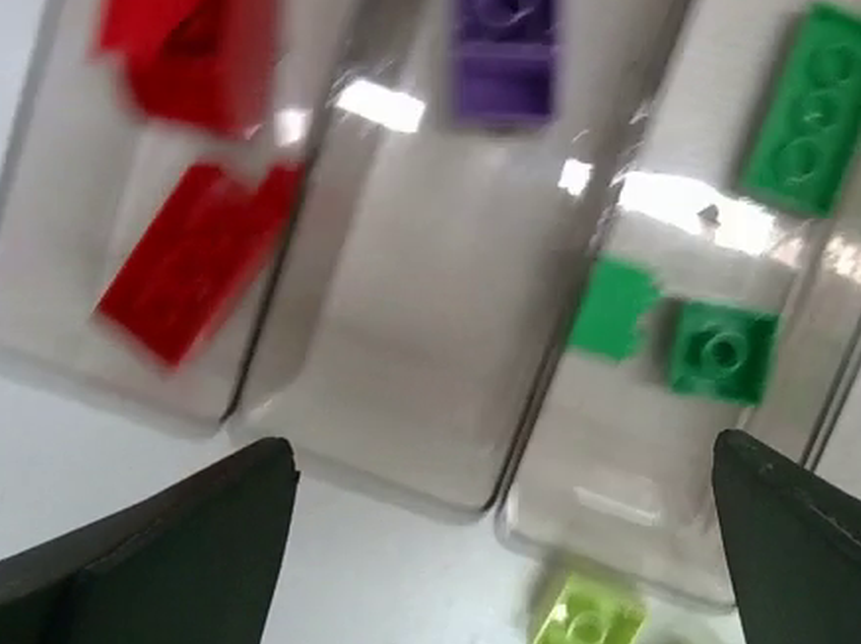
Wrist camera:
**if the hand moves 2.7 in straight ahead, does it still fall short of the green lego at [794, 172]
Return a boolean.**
true

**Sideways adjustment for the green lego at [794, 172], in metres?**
right 0.095 m

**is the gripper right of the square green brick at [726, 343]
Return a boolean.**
false

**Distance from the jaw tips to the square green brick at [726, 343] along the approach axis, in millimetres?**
86 mm

